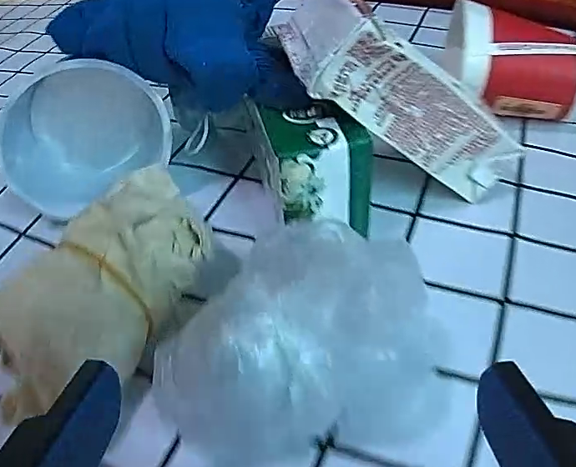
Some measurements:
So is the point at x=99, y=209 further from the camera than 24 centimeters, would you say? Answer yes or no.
No.
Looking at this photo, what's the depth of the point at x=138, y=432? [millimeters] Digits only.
162
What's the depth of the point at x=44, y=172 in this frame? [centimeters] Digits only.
24.7
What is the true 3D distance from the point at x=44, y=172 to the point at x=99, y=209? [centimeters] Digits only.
9.1
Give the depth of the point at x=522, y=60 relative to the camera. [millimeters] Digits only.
242
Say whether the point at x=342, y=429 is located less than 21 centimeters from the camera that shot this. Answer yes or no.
Yes.
